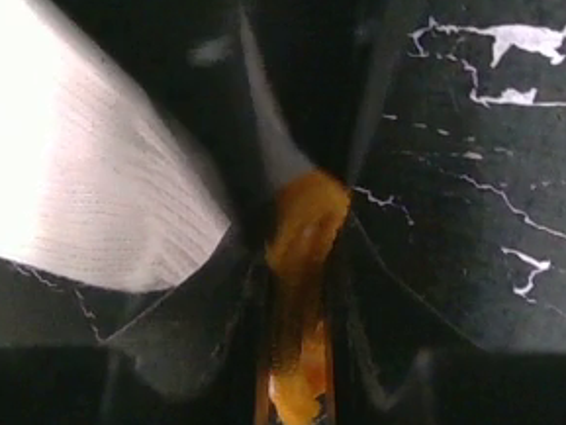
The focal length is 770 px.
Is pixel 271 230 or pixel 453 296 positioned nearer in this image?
pixel 271 230

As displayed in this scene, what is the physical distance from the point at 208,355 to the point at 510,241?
0.363 ft

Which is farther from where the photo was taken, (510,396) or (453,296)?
(453,296)

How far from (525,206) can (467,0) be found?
0.156ft

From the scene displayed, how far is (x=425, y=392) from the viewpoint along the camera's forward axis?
3.6 cm

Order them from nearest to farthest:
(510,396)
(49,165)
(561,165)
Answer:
1. (510,396)
2. (561,165)
3. (49,165)

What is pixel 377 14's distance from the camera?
9.3cm

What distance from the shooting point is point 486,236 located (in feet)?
0.57

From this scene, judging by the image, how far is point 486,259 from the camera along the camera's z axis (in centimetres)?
17.6

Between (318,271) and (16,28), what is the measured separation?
5.12 inches

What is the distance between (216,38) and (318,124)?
0.118 ft

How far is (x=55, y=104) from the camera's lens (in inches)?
8.20

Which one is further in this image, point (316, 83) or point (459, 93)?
point (459, 93)

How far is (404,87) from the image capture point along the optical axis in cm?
17.5

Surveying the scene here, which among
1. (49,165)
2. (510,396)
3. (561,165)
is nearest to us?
(510,396)

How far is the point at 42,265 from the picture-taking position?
8.43 inches

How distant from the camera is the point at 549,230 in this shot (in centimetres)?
17.0

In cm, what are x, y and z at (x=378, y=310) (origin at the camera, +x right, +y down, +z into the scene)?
(1.1, 1.1, 9.3)

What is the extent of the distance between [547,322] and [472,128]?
4.6 cm

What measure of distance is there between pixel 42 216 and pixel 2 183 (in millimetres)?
15

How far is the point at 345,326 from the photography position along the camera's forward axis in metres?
0.09

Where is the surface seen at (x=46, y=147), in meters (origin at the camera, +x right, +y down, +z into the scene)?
(-0.065, -0.018, 0.211)

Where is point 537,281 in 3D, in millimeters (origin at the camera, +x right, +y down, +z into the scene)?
(57, 15, 172)
